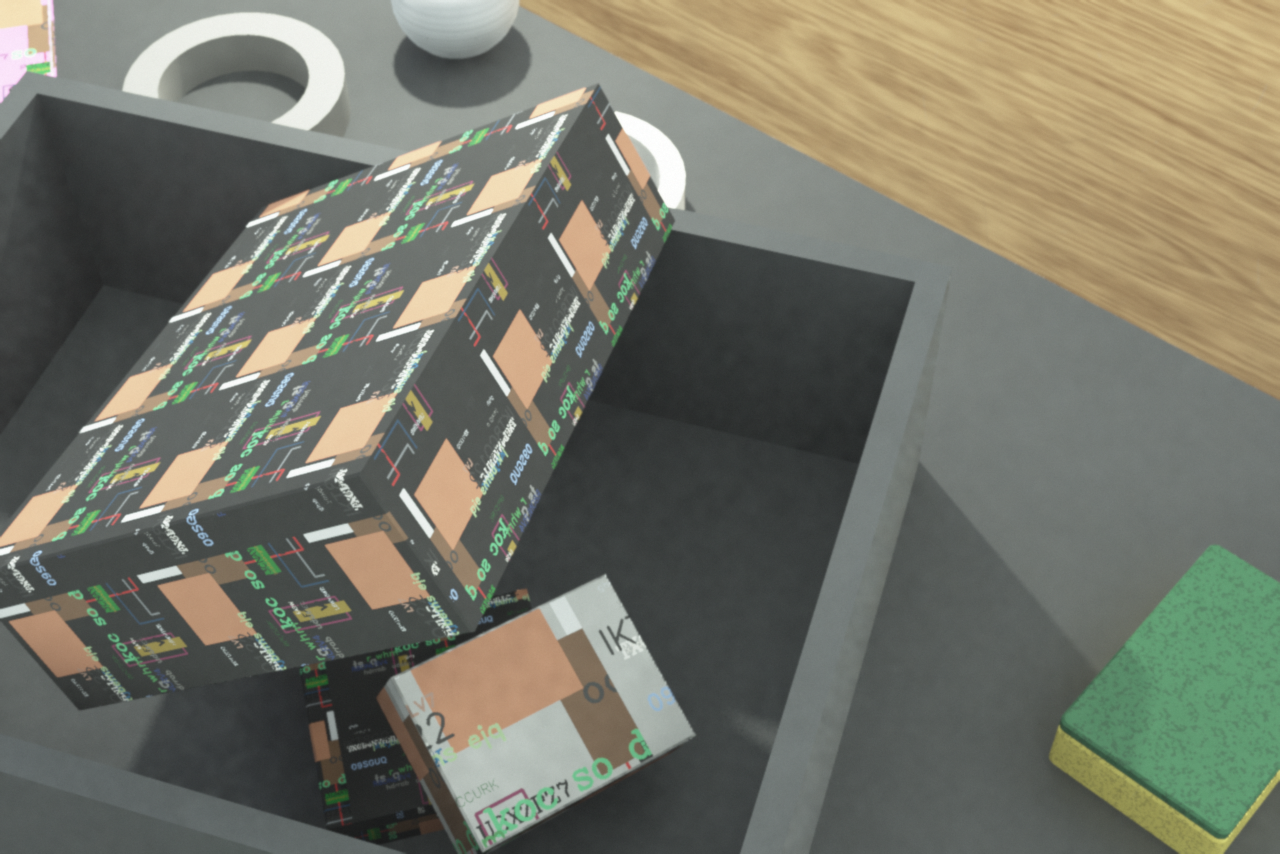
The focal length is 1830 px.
[request] Kindly provide the distance between the box seen at (x=341, y=416) and the spot at (x=142, y=159).
[reply] 0.289 m
[request] ok so the box seen at (x=341, y=416) and the spot at (x=344, y=179), which one is further away from the camera in this shot
[reply] The spot at (x=344, y=179)
[request] How much distance separates the camera from the spot at (x=142, y=159)?
[reply] 0.782 m
[request] Estimate how far from the lens the spot at (x=1176, y=223) is.
[reply] 1.242 m
